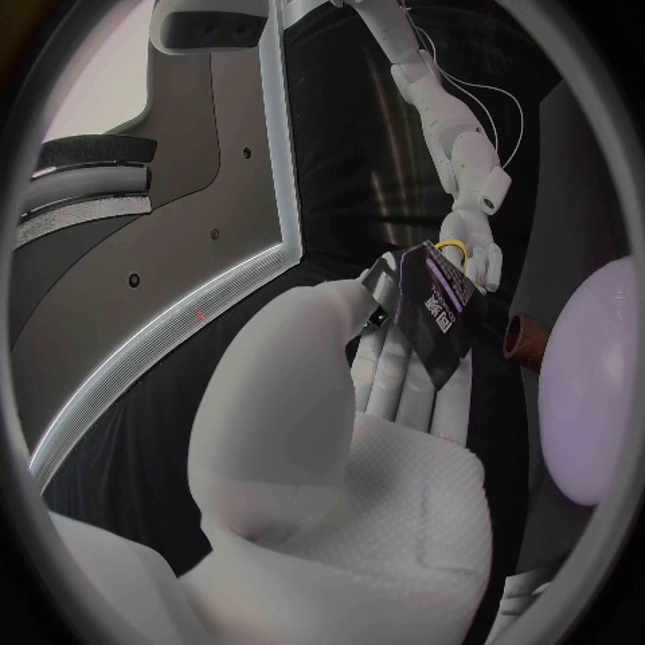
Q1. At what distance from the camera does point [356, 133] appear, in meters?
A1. 0.995 m

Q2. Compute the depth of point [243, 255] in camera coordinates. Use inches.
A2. 52.6 in

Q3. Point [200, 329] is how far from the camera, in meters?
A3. 1.152 m

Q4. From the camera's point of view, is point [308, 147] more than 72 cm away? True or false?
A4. True

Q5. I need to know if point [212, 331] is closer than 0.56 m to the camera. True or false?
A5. False

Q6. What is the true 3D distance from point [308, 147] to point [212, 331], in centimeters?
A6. 135.5 cm

